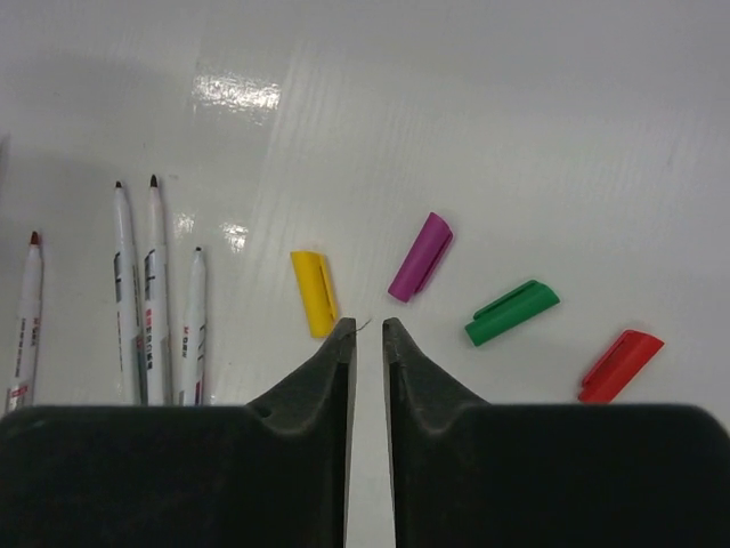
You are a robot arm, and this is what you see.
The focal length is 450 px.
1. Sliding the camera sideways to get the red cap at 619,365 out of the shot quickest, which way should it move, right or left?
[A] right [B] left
[B]
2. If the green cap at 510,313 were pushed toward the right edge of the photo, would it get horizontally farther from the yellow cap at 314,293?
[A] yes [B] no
[A]
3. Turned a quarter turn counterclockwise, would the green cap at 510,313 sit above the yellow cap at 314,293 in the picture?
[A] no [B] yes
[B]
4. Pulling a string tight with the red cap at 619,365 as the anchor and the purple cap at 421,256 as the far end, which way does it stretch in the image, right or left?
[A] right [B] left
[B]
